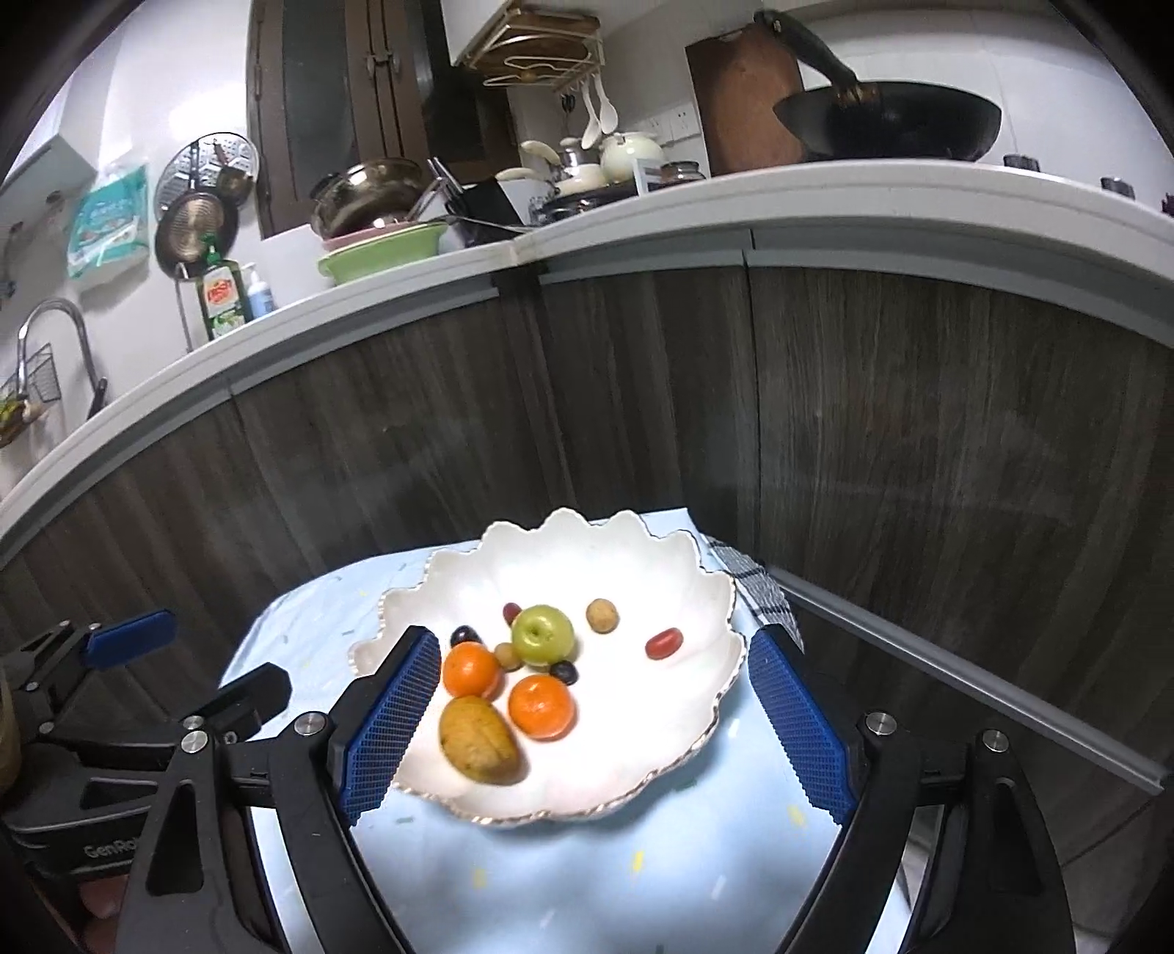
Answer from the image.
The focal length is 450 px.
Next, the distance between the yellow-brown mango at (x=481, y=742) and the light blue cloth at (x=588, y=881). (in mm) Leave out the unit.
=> 112
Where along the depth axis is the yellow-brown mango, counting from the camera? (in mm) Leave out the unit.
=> 252
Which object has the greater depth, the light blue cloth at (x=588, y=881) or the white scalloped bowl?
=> white scalloped bowl
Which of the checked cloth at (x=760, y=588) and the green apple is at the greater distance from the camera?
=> checked cloth
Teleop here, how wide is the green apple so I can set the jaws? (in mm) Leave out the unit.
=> 47
